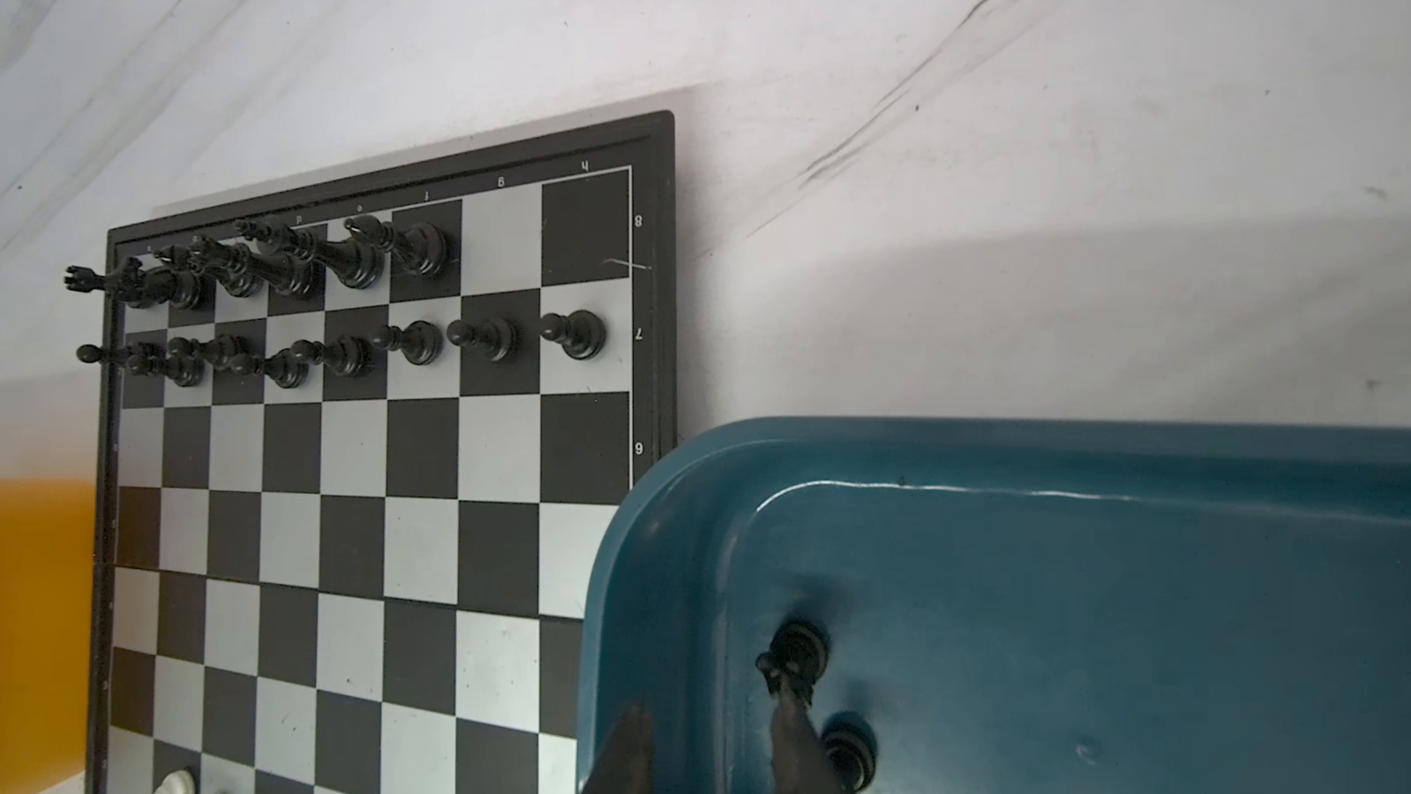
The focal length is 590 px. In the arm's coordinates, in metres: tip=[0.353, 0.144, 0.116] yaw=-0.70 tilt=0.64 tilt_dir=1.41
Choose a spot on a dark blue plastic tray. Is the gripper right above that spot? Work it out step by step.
Dark blue plastic tray: pixel (1166, 554)
Where the gripper would land: (812, 587)
Offset right in the picture ≈ 0.094 m
Offset up in the picture ≈ 0.015 m
Picture right, in the arm's axes = (cos(yaw), sin(yaw)) = (cos(-0.70), sin(-0.70)) = (0.765, -0.644)
Picture up, in the arm's axes = (-sin(yaw), cos(yaw)) = (0.644, 0.765)
Move = offset right * picture right + offset up * picture up = 0.094 * (0.765, -0.644) + 0.015 * (0.644, 0.765) = (0.082, -0.049) m
Goal = tip + move = (0.353, 0.144) + (0.082, -0.049) = (0.435, 0.095) m
Distance to move = sqrt(0.082^2 + (-0.049)^2) = 0.096 m
Lined up (within 0.02 m)? 0.096 >= 0.02, so no
